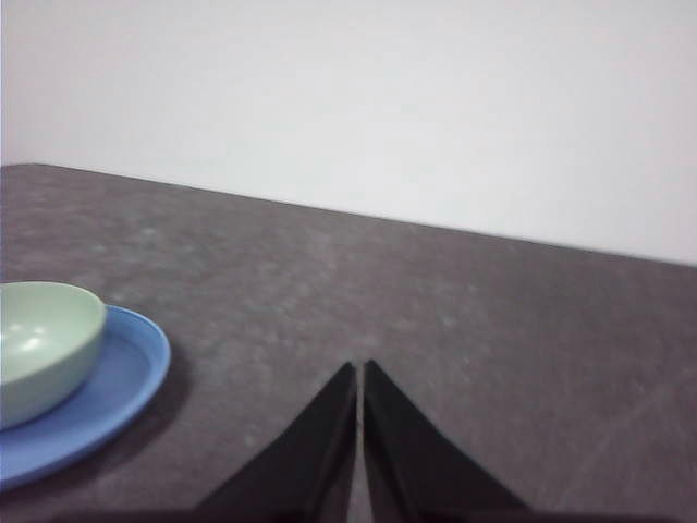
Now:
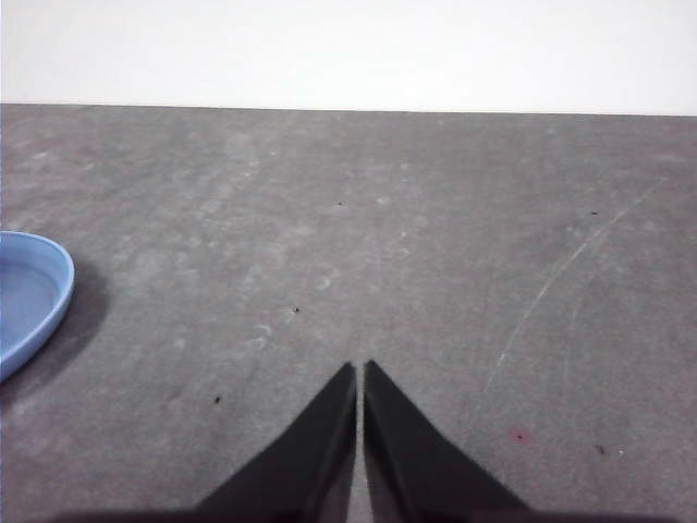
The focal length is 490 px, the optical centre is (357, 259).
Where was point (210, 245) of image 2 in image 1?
[285, 343]
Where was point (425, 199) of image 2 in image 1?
[490, 327]
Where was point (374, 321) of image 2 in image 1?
hidden
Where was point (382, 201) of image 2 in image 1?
[448, 322]
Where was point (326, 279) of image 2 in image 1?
hidden
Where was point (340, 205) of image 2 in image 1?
[407, 320]
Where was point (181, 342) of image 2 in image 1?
[250, 439]
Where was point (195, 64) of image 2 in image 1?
[293, 168]
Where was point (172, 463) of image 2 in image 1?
out of view
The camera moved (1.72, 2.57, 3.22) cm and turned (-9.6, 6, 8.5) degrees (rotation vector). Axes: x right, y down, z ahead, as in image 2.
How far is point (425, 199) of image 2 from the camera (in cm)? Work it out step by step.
In image 1: (490, 327)
Lens distortion: small
With the camera's turn undone = (490, 327) rotated by (9.6, -6, -8.5) degrees = (438, 228)
Shift in y = 228 − 199 = 29 px
Pixels from centre = 228 − 259 = -31 px
Depth = (focal length × move down − pixels from centre × move ahead) ÷ shift = (490 × 2.57 − (-31) × 3.22) ÷ 29 = (1259.3 − (-99.82)) ÷ 29 = 1359.12 ÷ 29 = 46.9 cm
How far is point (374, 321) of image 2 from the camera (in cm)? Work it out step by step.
In image 1: hidden, so can't triangulate
Estimated depth ≈ 32.4 cm
